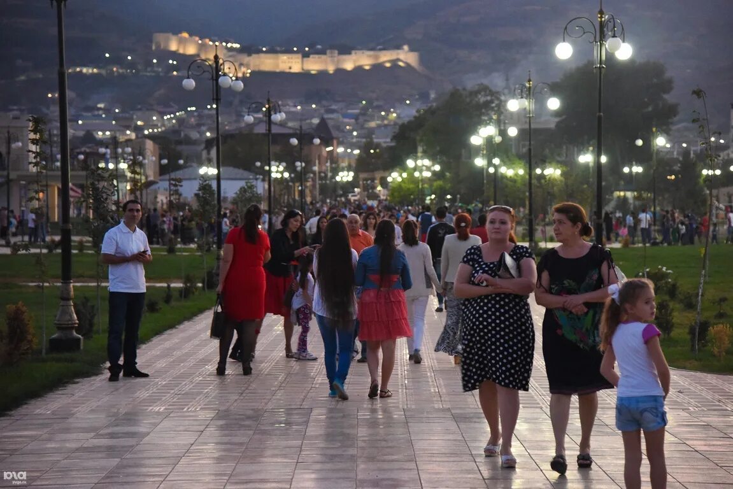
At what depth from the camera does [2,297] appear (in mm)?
23047

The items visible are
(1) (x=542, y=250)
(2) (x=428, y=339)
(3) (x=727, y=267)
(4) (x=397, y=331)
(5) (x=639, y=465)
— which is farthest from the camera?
(1) (x=542, y=250)

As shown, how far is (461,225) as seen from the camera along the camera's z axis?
1375 cm

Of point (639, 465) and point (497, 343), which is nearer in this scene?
point (639, 465)

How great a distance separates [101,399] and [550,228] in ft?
180

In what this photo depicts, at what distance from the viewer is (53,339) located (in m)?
13.5

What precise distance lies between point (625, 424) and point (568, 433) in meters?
2.55

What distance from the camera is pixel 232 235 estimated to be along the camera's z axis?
12.0m

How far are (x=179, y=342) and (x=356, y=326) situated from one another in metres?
4.09

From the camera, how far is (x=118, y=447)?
802 cm

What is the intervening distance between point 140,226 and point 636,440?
38.3m

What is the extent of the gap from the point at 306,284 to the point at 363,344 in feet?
3.38

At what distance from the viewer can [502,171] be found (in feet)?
222

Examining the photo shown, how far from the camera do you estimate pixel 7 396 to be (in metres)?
10.0

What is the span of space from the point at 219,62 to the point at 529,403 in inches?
619

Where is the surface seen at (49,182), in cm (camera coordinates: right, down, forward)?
(-1632, -320, 5969)

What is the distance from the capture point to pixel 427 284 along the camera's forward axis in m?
13.5

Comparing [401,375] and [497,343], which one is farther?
[401,375]

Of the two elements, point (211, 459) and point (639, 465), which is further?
point (211, 459)

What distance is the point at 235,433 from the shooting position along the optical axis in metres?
8.57

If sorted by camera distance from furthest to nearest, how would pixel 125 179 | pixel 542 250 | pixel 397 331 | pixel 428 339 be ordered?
pixel 125 179 → pixel 542 250 → pixel 428 339 → pixel 397 331

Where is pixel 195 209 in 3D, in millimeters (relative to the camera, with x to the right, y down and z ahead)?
(-4476, -907, 30297)

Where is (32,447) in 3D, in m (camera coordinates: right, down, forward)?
(-2.32, 1.42, 8.07)
